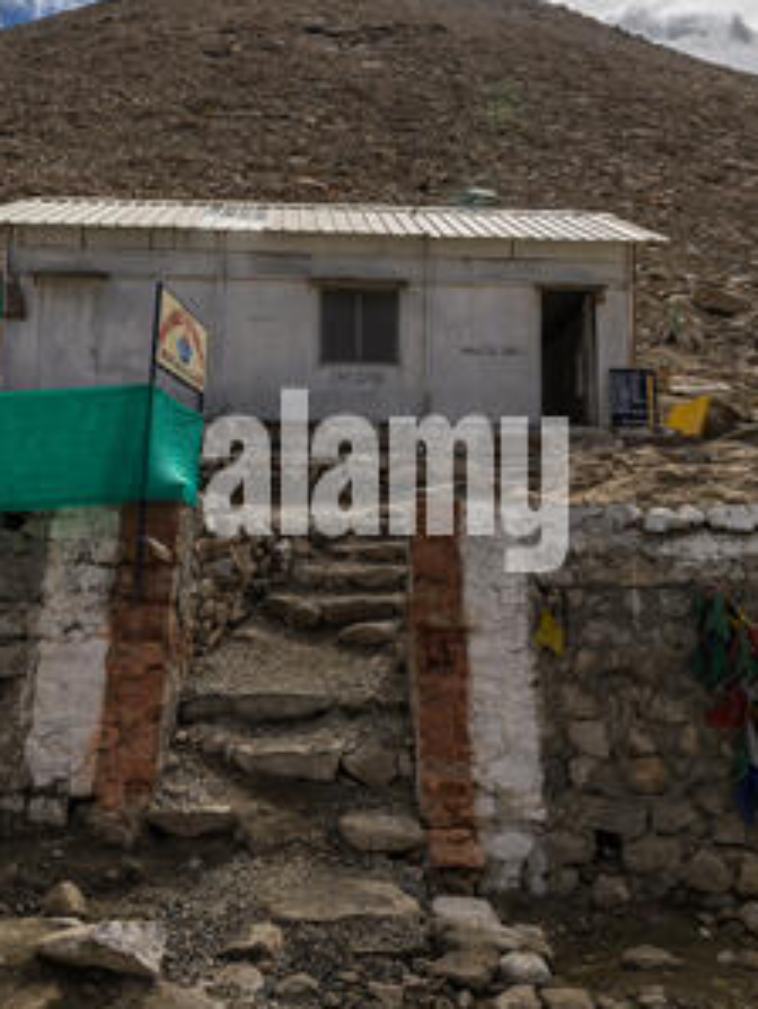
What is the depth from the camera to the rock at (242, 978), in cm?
461.7
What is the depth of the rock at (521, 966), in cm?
485.4
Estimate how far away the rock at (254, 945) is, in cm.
478.1
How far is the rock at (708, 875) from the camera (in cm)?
560.9
